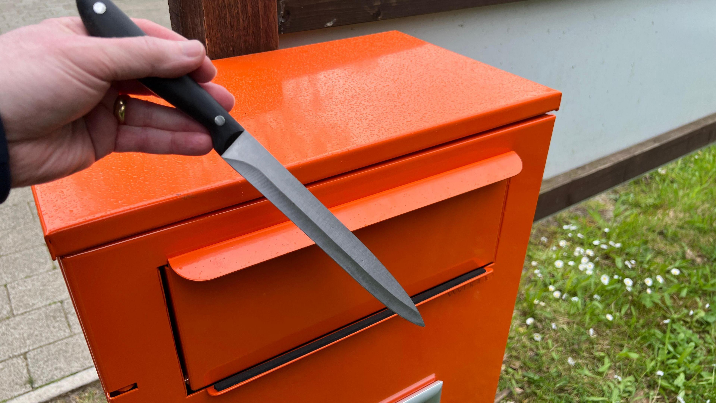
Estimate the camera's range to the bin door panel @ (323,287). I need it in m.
0.593 meters.

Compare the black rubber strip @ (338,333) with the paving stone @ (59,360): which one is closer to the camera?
The black rubber strip.

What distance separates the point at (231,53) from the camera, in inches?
31.3 inches.

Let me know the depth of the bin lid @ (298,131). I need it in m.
0.576 meters.

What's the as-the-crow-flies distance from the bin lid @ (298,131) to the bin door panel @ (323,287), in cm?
14.9 centimeters.

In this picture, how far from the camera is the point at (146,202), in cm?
47.7 centimeters.

